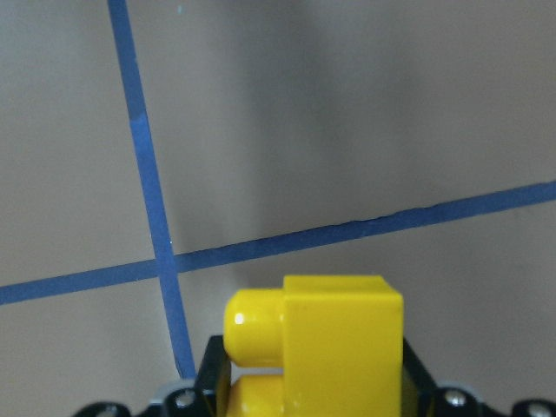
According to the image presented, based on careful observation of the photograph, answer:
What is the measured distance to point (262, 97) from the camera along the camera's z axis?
0.22 meters

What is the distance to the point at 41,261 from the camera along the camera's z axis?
22.3 centimetres

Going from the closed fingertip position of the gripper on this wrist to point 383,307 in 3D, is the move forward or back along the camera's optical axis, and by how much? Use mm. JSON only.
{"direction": "back", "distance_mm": 34}

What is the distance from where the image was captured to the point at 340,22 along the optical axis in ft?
0.70

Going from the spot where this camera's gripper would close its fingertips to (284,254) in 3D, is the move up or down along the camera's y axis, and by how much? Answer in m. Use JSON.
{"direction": "up", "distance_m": 0.033}

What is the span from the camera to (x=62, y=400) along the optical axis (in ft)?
0.74

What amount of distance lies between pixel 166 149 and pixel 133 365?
0.12 metres

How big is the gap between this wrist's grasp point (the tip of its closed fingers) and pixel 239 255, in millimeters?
76

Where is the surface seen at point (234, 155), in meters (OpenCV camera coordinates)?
(-0.025, -0.030, 0.218)

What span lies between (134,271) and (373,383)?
146 millimetres

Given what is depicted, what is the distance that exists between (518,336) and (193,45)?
0.23m

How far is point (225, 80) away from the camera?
0.714 ft

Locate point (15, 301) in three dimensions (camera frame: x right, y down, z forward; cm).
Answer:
(-14.8, 5.1, 22.5)

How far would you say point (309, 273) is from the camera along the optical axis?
0.716 feet

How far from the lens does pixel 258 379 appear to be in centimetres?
14.4

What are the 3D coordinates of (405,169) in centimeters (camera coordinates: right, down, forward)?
(6.7, -2.2, 21.5)

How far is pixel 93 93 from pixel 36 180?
0.06 meters

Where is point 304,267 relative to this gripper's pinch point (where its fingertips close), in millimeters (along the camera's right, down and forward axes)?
(1, -27, 58)

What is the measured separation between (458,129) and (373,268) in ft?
0.28

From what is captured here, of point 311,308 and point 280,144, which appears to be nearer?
point 311,308

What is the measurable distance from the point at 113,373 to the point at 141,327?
0.03m

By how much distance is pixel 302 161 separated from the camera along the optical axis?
21.7 centimetres

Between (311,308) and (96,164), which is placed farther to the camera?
(96,164)

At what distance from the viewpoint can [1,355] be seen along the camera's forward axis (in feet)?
0.74
